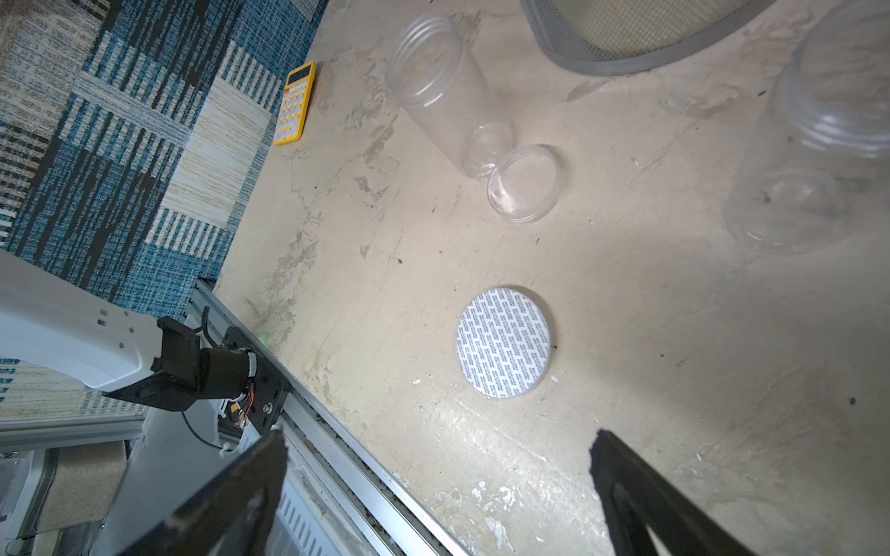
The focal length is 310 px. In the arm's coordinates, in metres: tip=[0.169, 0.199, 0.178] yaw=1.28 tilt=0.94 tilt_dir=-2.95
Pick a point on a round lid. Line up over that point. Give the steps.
Round lid: pixel (502, 329)
Where the gripper would land: (566, 418)
Gap right in the picture: about -0.042 m
Gap up in the picture: about 0.064 m
Picture right, in the arm's axes = (cos(yaw), sin(yaw)) = (cos(1.28), sin(1.28)) = (0.287, 0.958)
Picture up, in the arm's axes = (-sin(yaw), cos(yaw)) = (-0.958, 0.287)
Move = gap right * picture right + gap up * picture up = -0.042 * (0.287, 0.958) + 0.064 * (-0.958, 0.287) = (-0.073, -0.022) m
New position = tip + move = (0.169, 0.199) + (-0.073, -0.022) = (0.096, 0.177) m
Distance to move = sqrt((-0.073)^2 + (-0.022)^2) = 0.076 m
Lined up already (within 0.02 m)? 0.076 >= 0.02, so no
